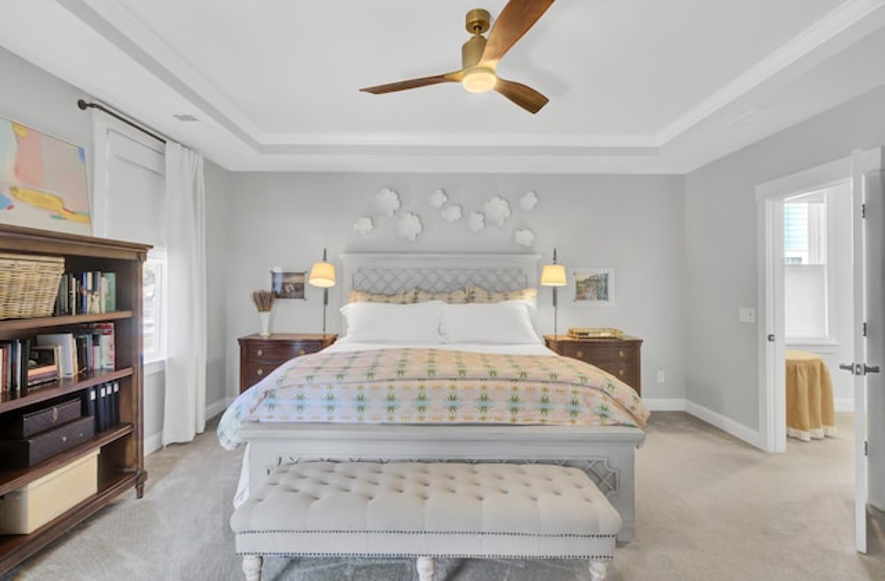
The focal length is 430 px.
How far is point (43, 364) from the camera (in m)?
2.39
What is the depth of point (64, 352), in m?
2.48
